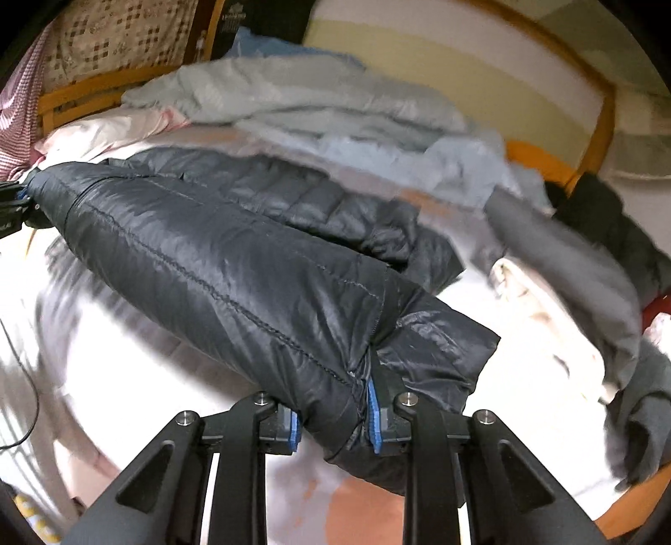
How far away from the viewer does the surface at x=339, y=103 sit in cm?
62.4 cm.
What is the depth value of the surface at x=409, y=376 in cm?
12.0 cm.
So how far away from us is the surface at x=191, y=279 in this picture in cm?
10.2 cm.
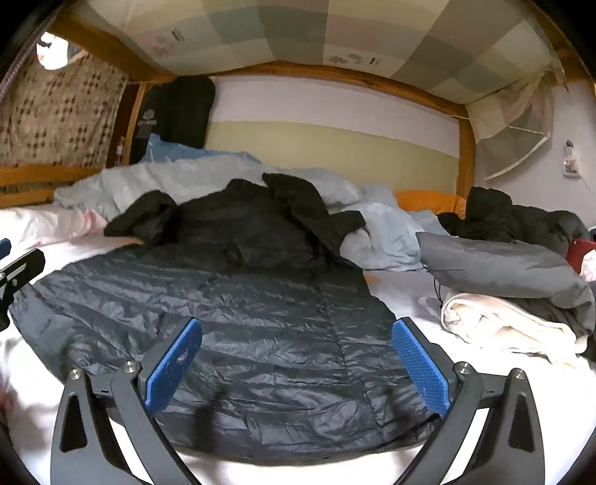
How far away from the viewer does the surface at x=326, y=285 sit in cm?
38.3 cm.
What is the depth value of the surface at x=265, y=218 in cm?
56.6 cm.
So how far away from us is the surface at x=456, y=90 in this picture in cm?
72.9 cm.
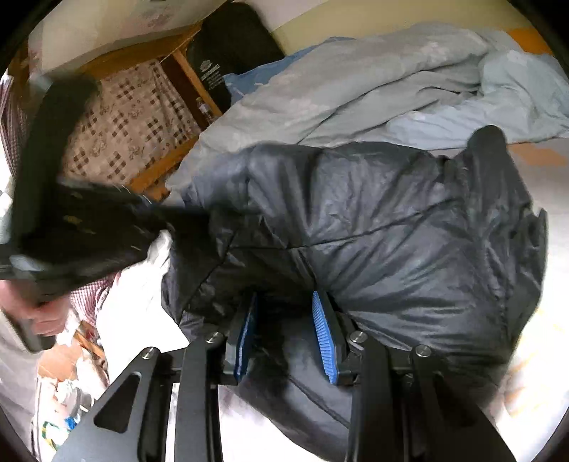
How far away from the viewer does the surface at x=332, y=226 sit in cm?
13.2 cm.
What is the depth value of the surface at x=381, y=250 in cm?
11.7 cm.
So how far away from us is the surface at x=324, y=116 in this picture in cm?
49.2 cm.
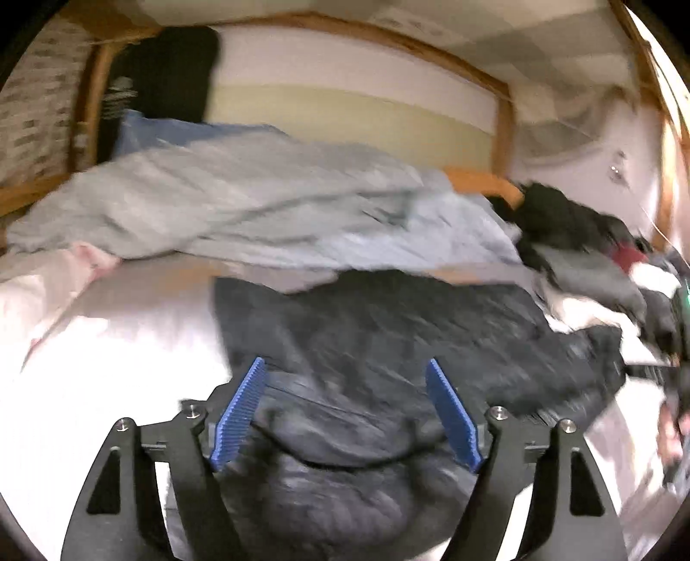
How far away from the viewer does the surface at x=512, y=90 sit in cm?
90.7 cm.
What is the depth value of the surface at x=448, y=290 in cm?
42.0 cm.
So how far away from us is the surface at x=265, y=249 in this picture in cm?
54.0 cm.
